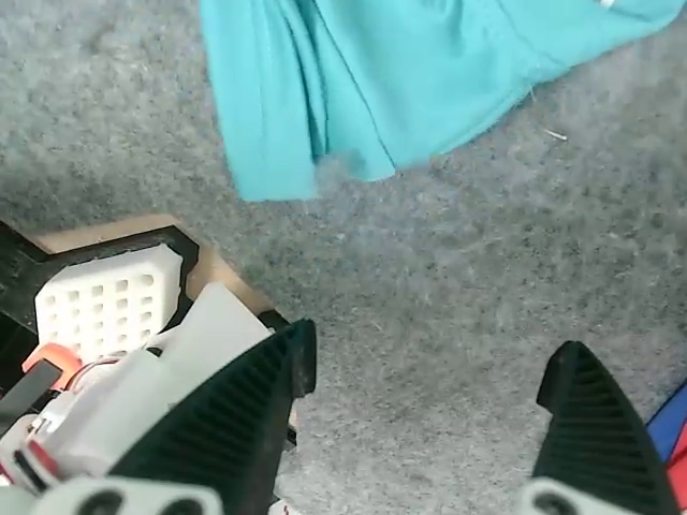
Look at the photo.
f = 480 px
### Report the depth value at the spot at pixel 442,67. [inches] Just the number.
6.0

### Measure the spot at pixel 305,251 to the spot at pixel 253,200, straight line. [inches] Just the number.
1.1

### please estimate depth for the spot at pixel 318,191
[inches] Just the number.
6.9

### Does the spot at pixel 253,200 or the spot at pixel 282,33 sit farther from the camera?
spot at pixel 253,200

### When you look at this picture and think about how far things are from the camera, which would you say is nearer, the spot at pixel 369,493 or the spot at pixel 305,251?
spot at pixel 305,251

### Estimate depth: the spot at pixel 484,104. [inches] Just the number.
6.2

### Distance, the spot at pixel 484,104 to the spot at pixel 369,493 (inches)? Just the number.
8.0

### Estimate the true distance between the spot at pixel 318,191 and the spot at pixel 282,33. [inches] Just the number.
2.1

